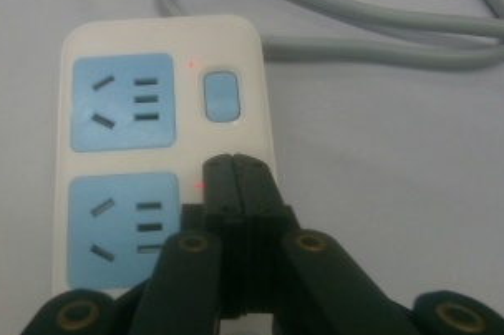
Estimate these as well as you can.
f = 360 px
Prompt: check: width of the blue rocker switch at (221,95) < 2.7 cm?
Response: yes

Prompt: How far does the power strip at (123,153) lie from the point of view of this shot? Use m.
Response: roughly 0.115 m

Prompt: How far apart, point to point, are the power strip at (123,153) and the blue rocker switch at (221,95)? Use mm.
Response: roughly 37 mm

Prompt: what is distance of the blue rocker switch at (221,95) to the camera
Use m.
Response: roughly 0.121 m

